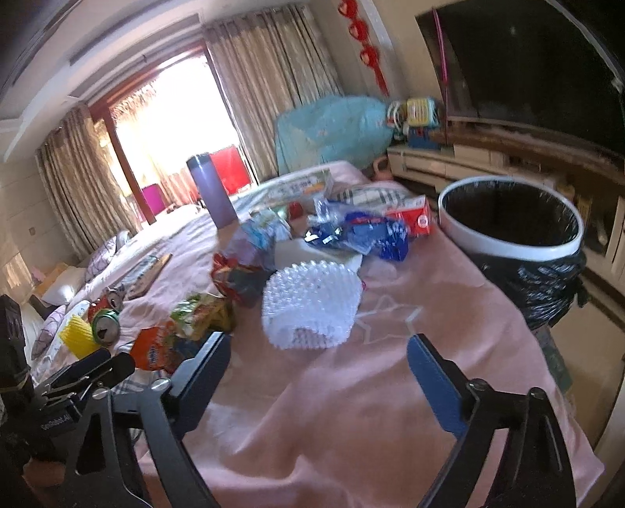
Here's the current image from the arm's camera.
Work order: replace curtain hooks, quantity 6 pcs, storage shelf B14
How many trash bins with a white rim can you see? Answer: There is one trash bin with a white rim.
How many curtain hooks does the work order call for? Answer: The work order calls for 6 pcs.
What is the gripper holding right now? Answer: Nothing, it's empty.
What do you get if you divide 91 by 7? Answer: Dividing 91 by 7 gives 13.
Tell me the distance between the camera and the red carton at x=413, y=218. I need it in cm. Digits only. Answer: 22.8
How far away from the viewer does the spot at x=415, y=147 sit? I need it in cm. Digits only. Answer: 122.0
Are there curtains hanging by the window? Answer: Yes, there are.
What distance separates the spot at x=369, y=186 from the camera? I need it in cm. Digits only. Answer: 42.2
